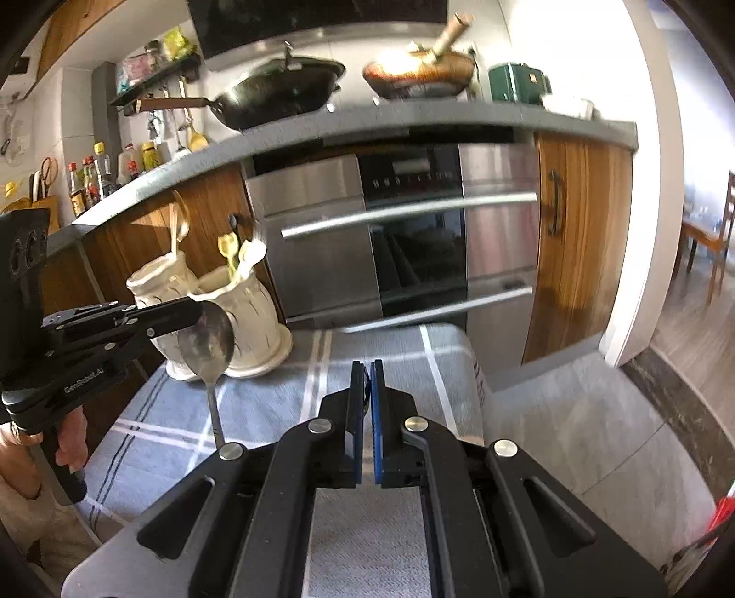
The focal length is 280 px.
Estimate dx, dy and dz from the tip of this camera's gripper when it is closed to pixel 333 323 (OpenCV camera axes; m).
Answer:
(-0.067, 0.010, 0.455)

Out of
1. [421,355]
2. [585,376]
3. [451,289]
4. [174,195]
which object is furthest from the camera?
[585,376]

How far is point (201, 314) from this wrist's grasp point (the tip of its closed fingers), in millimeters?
117

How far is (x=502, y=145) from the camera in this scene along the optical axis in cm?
44.7

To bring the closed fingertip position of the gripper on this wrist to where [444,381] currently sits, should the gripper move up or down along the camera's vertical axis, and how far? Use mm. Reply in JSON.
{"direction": "down", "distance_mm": 40}

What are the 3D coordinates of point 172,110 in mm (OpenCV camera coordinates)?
(-722, -715, 690)

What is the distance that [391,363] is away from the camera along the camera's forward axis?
11.61 inches

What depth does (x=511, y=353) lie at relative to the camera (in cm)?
70.2

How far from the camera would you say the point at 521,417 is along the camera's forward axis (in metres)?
0.704

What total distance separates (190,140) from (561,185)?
1.175 m

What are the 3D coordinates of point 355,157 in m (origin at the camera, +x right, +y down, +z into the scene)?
(-0.015, -0.246, 0.439)

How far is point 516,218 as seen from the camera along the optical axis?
1.710ft

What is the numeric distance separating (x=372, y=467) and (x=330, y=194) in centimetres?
42.0

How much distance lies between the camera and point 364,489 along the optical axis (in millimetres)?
177

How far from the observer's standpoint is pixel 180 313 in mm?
151

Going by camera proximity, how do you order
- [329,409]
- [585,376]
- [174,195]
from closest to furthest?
[329,409]
[174,195]
[585,376]

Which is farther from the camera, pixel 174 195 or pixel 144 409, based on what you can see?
pixel 174 195

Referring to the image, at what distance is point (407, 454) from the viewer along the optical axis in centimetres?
7.1

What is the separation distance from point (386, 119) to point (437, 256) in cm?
28.0

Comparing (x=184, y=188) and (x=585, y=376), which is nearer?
(x=184, y=188)

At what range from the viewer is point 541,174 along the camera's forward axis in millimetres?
477

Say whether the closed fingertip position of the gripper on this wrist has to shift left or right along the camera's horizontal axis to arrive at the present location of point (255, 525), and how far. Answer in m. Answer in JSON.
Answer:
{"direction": "left", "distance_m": 0.023}

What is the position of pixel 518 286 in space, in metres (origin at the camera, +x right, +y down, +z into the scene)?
(0.367, -0.035, 0.602)

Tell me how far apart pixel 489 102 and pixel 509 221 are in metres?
0.251

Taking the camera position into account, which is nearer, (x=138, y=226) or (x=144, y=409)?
(x=144, y=409)

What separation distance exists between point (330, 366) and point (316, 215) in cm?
28.7

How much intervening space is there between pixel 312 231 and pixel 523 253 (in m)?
0.461
